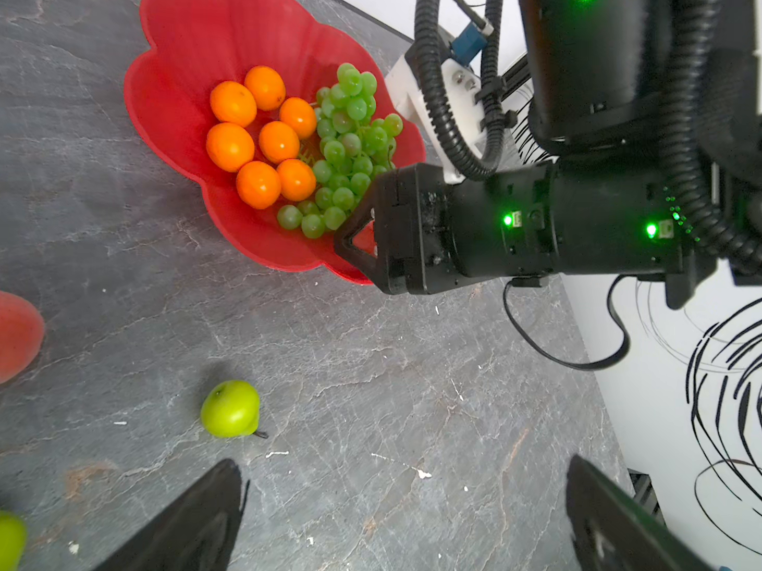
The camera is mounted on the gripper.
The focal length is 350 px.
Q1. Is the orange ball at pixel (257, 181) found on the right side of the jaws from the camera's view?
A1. no

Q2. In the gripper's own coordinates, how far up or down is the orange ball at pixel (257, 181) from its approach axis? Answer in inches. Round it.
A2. up: 1 in

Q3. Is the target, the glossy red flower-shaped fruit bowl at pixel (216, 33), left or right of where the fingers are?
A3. left

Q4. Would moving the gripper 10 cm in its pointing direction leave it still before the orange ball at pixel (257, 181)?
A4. yes

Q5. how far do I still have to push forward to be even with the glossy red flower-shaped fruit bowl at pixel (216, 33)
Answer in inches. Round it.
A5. 10 in

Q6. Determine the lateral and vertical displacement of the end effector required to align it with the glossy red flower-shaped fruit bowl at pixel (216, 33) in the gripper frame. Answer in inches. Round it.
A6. left: 6 in and up: 5 in

